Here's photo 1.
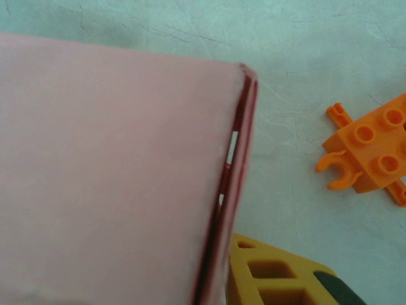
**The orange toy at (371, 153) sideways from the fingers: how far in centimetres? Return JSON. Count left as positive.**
{"left_cm": -7.7}

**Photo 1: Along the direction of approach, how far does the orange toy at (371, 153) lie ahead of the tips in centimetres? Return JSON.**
{"answer_cm": 3.4}

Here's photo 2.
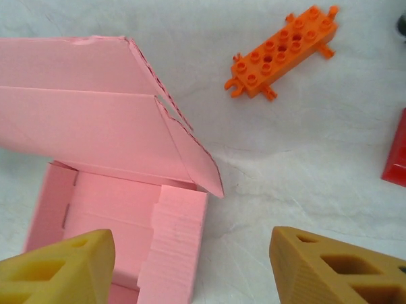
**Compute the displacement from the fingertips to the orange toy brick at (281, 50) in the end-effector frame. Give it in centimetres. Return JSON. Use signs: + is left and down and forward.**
{"left_cm": -8.6, "down_cm": -4.1, "forward_cm": 19.2}

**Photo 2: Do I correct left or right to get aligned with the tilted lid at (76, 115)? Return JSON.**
{"answer": "left"}

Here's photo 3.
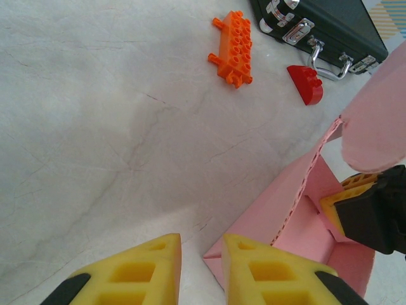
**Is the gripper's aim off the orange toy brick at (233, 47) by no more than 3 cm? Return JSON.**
{"answer": false}

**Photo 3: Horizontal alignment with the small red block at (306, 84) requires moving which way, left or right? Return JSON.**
{"answer": "right"}

